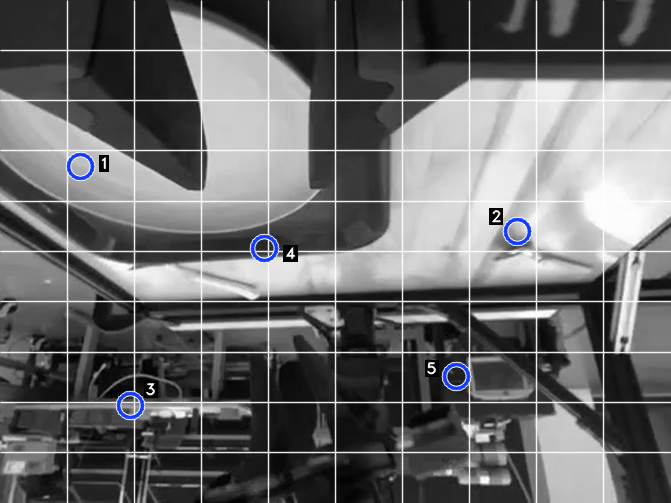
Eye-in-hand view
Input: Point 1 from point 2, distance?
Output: Straight line: 45.5 cm.
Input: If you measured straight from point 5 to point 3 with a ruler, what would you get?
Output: Roughly 210.3 cm.
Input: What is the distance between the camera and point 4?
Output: Point 4 sits about 51.3 cm away.
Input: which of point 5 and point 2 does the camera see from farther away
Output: Point 5 lies farther out.
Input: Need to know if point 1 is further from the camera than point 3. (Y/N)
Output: N.
